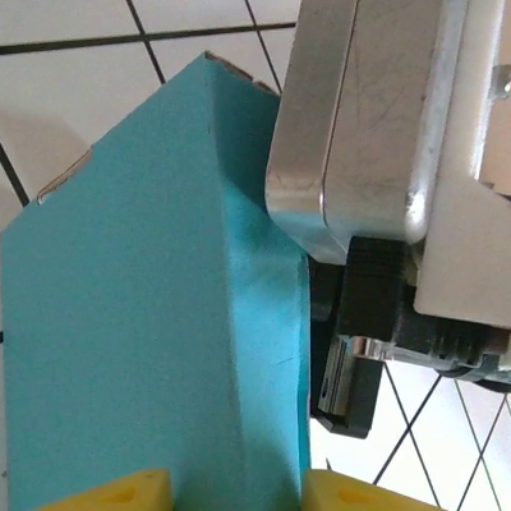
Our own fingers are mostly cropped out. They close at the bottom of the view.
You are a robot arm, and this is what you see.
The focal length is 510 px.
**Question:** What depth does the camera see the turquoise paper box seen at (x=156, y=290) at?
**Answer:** 0.104 metres

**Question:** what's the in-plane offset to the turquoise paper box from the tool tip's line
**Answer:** 0.016 metres left / 0.029 metres up

